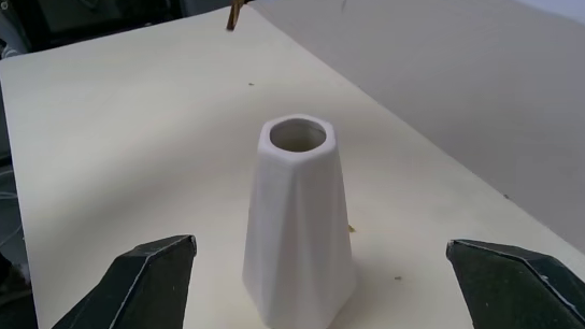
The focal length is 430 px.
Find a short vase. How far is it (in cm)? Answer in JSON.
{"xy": [300, 223], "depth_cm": 23.4}
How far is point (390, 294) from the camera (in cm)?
31.7
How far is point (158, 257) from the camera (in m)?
0.080
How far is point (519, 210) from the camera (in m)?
0.380
